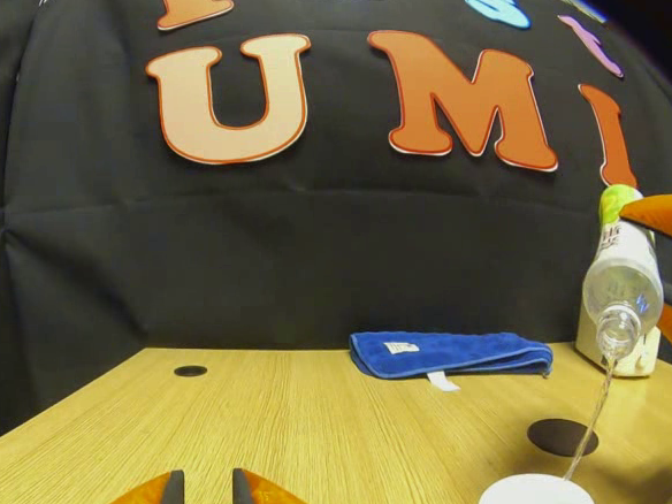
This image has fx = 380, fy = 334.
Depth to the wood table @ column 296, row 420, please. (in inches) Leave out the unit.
16.0
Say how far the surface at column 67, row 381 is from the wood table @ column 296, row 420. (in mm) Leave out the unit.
564
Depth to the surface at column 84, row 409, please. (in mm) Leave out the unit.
342
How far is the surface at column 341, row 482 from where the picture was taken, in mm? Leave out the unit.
272
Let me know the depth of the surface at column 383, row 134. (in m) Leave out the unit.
0.675
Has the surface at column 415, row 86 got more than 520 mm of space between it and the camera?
yes
